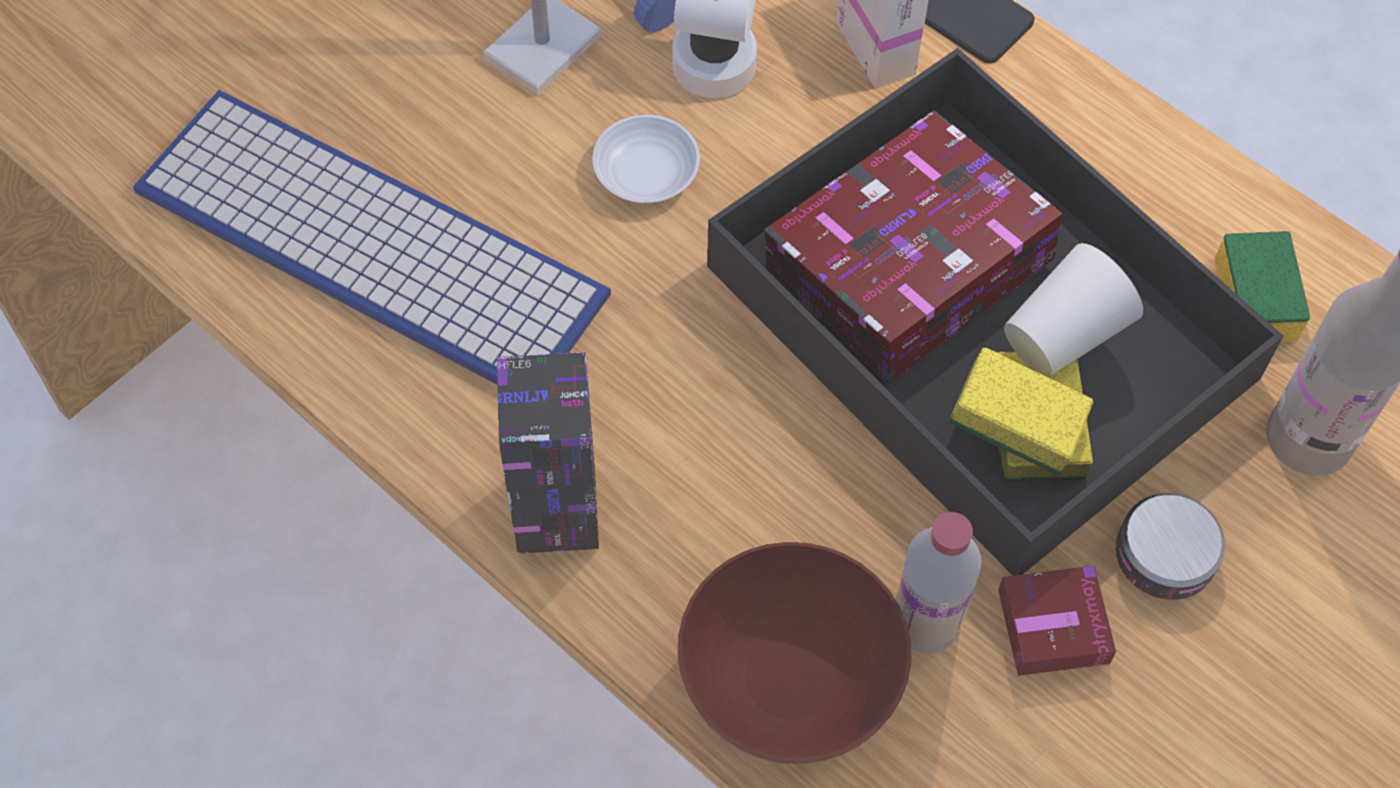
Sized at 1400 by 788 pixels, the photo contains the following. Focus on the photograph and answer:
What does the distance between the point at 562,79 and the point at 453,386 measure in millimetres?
347

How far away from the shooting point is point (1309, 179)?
9.473ft

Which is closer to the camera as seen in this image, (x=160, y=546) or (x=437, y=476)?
(x=437, y=476)

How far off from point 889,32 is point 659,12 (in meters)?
0.23

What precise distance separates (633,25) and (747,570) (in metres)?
0.61

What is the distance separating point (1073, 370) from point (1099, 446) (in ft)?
0.23

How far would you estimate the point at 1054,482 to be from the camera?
65.81 inches

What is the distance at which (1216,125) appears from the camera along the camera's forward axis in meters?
2.93

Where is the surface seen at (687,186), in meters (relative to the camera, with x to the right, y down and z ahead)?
(-0.012, -0.192, 1.820)

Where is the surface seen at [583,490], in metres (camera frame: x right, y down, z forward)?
(-0.091, 0.076, 1.542)

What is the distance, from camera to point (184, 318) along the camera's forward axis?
2.73 meters

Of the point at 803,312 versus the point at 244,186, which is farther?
the point at 244,186

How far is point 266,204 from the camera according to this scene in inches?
70.26

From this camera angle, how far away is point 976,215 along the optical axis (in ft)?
5.62

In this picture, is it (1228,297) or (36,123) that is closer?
(1228,297)

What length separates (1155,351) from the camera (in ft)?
5.69

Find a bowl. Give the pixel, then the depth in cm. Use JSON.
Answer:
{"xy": [794, 652], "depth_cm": 159.3}

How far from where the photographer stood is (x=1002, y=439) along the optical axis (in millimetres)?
1623
